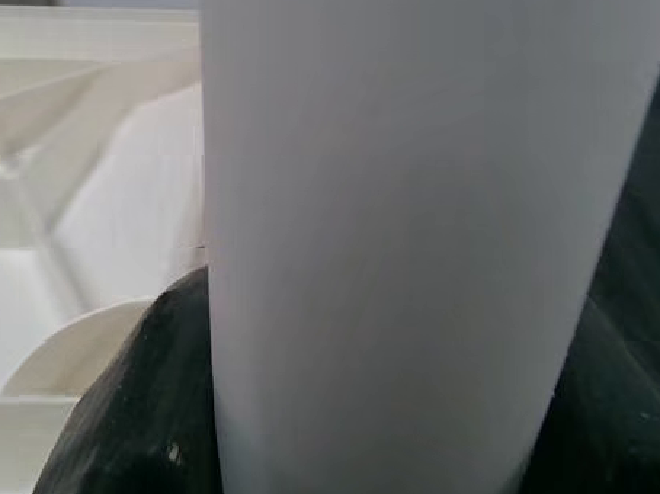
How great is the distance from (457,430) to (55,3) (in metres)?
0.63

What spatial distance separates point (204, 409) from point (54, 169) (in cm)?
25.6

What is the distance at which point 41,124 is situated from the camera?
0.995 ft

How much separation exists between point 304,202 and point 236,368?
1.9cm

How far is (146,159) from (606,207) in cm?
28.3

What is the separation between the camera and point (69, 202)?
0.849 feet

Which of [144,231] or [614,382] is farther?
[144,231]

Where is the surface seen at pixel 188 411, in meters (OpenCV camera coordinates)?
(-0.014, 0.016, 0.058)

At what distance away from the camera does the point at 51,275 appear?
20.8 cm

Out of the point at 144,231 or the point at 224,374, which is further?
the point at 144,231

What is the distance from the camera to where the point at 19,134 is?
290 mm

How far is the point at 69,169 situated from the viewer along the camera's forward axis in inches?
11.15

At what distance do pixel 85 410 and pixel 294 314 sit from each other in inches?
0.96

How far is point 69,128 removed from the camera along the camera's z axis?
1.019 feet

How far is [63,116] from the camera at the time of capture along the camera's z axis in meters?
0.31

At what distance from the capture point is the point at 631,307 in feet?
0.68

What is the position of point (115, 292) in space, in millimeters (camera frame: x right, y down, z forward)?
(-75, 16, 202)

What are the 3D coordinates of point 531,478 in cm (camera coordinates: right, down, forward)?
(2.1, 2.4, 6.4)

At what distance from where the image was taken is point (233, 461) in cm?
6.3

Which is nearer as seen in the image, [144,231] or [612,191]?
[612,191]

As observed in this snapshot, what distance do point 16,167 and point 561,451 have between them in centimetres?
27.6
